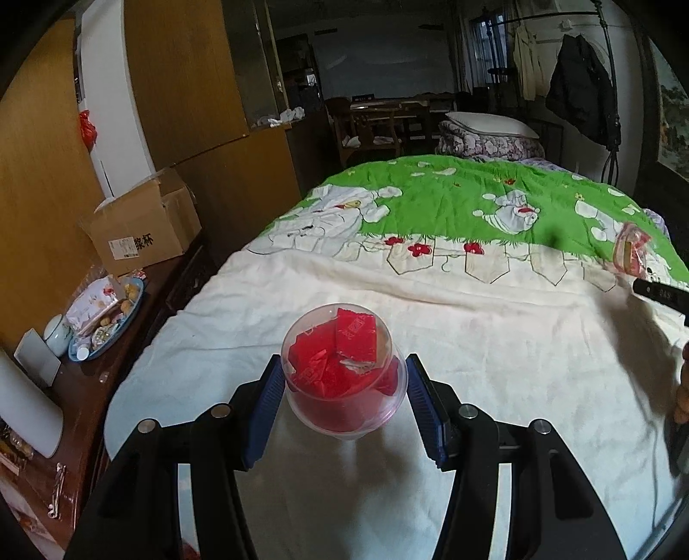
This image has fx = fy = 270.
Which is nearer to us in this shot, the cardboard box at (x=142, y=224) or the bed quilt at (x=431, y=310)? Should be the bed quilt.
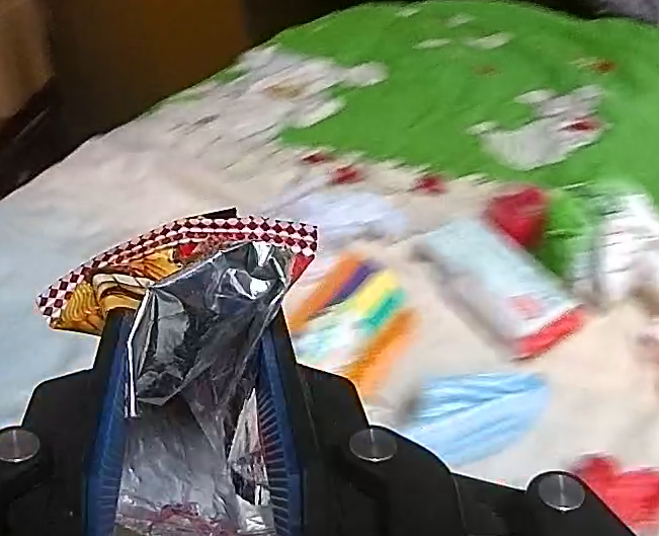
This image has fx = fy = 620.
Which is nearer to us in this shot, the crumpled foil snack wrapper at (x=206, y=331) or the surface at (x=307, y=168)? Should be the crumpled foil snack wrapper at (x=206, y=331).
